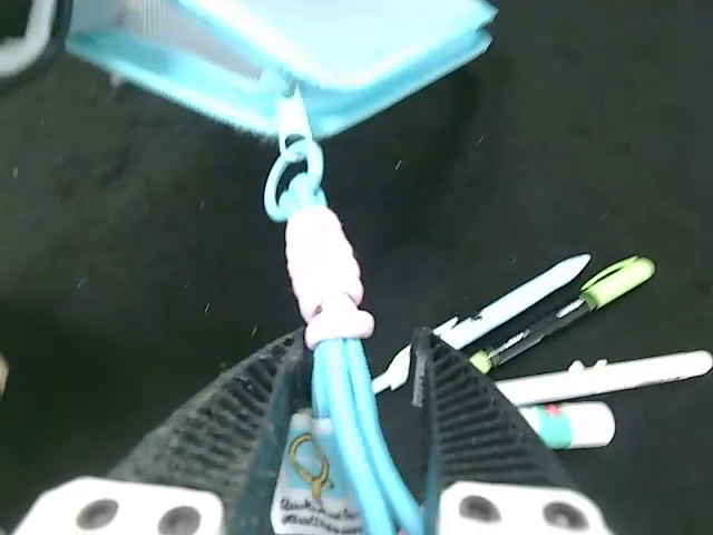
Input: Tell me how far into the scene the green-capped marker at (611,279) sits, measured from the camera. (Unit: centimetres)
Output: About 28.4 centimeters
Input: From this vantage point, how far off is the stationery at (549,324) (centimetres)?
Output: About 28.0 centimeters
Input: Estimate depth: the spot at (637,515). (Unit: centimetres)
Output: About 26.4 centimeters
